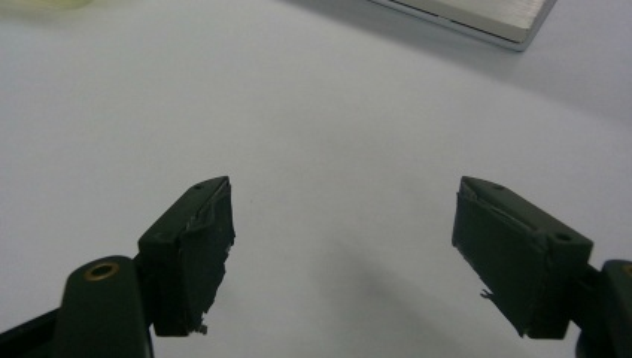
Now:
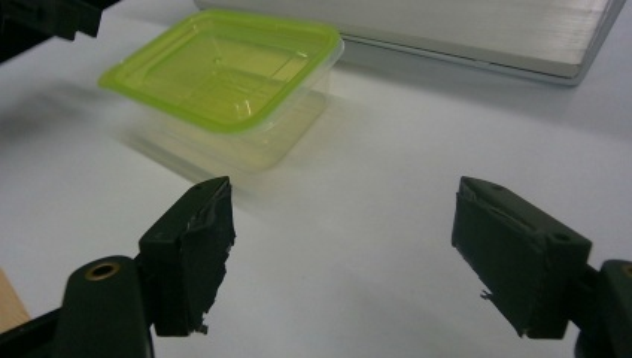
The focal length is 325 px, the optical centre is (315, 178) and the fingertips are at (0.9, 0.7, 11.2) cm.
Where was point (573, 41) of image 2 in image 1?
[525, 8]
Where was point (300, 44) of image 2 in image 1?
out of view
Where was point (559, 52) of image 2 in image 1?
[513, 16]
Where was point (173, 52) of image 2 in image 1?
out of view
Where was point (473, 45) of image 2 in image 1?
[438, 1]
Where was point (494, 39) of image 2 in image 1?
out of view
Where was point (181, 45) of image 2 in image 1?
out of view
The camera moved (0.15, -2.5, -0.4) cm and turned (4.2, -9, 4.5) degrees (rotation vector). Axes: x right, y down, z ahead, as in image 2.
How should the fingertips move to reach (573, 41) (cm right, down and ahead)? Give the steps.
In image 1: (525, 8)
Lens distortion: small
Corrected for the turn = (525, 8) rotated by (-4.2, 9, -4.5) degrees = (580, 0)
Parallax in y = 0 - 41 = -41 px
Pixels from centre = 0 - 178 = -178 px
Depth = (focal length · move down - pixels from centre · move ahead) / parallax = (325 · (-2.5) - (-178) · (-0.4)) / (-41) = (-812.5 - 71.2) / (-41) = -883.7 / (-41) = 21.6 cm
Right of the camera ≈ 17.3 cm
Down from the camera ≈ -9.2 cm
Offset = (right, down, depth) - fingertips = (17.3, -9.2, 21.6) - (0.9, 0.7, 11.2) = (16.4, -9.9, 10.4) cm
Between the fingers? no
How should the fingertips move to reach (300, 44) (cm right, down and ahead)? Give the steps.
In image 1: out of view, so can't triangulate
Depth by eye ≈ 23.1 cm
Right of the camera = (x - centre x) · depth / focal length = (300 - 315) · 23.1 / 325 = -1.1 cm
Down from the camera = (y - centre y) · depth / focal length = (44 - 178) · 23.1 / 325 = -9.5 cm
Offset = (right, down, depth) - fingertips = (-1.1, -9.5, 23.1) - (0.9, 0.7, 11.2) = (-2.0, -10.2, 11.9) cm
Between the fingers? no
